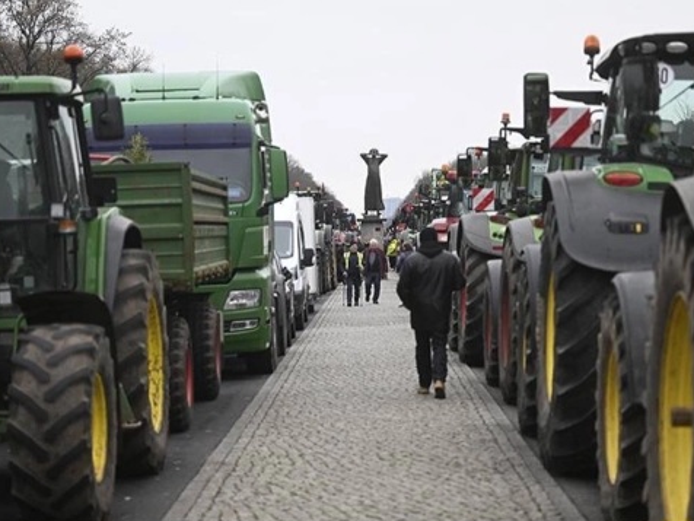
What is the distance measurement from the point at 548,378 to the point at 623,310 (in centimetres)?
364

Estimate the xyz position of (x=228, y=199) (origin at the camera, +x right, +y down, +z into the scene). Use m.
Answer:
(-1.30, -0.67, 18.00)

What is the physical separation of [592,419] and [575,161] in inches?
68.3

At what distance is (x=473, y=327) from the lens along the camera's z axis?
19.2m

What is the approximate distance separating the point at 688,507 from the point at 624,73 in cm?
272

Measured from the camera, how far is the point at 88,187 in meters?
10.1

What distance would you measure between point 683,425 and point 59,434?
157 inches

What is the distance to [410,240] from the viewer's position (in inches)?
1867

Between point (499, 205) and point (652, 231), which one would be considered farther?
point (499, 205)

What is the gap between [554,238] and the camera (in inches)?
394

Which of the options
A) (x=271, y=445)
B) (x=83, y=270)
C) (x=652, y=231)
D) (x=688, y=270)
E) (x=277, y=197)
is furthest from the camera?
(x=277, y=197)

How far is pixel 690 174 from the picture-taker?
575cm

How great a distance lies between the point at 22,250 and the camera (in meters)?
8.96

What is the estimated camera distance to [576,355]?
9.90 meters

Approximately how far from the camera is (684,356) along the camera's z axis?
5.31 meters

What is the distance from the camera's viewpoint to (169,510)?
9.82 m

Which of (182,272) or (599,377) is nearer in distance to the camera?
(599,377)

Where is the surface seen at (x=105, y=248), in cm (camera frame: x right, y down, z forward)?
(-150, -7, 1020)

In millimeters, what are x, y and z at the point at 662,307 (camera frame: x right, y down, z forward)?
(1037, 153, 5393)

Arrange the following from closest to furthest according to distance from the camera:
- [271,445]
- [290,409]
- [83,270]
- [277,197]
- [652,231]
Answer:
1. [652,231]
2. [83,270]
3. [271,445]
4. [290,409]
5. [277,197]

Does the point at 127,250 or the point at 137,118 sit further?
the point at 137,118

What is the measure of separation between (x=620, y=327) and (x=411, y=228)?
158ft

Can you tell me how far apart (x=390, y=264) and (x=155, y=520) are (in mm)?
64193
